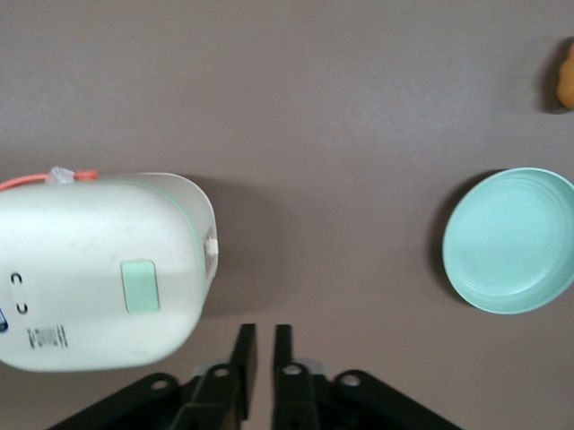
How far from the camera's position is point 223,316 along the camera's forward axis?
1.552 ft

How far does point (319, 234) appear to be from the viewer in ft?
1.500

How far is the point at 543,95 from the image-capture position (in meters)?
0.435

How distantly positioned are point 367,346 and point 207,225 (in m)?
0.292

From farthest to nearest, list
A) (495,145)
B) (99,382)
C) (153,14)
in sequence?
(99,382) → (495,145) → (153,14)

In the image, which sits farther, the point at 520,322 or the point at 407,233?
the point at 520,322

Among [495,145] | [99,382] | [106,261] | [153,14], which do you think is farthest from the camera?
[99,382]

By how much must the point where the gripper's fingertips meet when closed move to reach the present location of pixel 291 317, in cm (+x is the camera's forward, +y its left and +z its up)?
(32.3, -1.0, -8.8)

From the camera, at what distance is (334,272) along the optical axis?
1.537 ft

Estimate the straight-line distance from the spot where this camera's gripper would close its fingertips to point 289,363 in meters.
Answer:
0.043

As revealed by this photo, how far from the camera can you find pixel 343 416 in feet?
0.321

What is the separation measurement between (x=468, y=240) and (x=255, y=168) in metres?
0.298

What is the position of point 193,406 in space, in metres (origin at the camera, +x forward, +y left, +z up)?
(0.085, 0.024, -0.047)

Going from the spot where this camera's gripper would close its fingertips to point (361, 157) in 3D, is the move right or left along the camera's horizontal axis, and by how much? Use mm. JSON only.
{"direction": "right", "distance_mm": 100}

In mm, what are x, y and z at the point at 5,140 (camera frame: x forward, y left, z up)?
(415, 346, 92)

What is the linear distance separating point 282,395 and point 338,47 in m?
0.411

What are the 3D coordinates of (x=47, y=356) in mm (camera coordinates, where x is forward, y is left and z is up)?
(279, 199, -116)

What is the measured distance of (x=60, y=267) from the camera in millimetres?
261

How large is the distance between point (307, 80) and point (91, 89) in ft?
0.846

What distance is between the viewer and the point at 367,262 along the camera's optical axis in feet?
1.536

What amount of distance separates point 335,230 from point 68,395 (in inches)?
17.44

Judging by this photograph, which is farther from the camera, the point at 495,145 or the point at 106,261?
the point at 495,145

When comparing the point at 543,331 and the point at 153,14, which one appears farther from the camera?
the point at 543,331

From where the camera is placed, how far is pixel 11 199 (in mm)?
258

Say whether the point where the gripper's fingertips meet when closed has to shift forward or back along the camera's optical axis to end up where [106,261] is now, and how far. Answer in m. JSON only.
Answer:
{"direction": "forward", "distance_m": 0.108}

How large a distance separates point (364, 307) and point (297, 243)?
0.133 m

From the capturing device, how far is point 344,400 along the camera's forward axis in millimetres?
98
